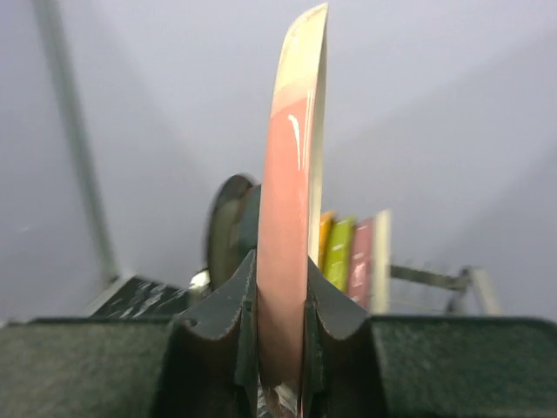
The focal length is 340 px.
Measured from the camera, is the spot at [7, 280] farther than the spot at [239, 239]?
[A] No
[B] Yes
B
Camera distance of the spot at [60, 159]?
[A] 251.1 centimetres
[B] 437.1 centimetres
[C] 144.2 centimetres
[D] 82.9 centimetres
D
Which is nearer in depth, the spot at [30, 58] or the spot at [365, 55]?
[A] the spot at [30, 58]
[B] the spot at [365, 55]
B
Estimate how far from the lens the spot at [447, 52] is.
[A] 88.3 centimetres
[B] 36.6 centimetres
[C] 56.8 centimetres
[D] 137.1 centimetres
C
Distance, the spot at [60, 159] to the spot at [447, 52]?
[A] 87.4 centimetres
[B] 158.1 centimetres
A
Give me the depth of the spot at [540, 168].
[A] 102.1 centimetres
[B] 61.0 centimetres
B
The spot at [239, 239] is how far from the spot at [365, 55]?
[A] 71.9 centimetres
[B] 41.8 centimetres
B
